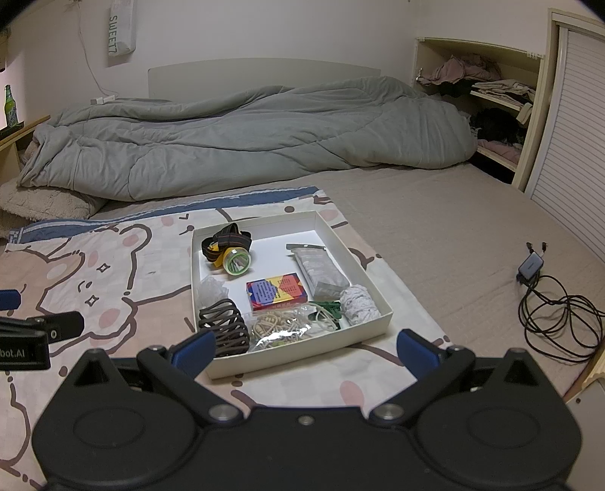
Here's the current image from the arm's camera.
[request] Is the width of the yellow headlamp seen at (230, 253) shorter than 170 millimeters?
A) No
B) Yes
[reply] B
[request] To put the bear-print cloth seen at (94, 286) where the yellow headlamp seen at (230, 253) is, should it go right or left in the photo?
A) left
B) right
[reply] B
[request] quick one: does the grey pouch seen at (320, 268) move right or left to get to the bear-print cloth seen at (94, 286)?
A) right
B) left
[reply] B
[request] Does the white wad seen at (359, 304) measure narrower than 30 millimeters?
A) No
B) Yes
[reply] A
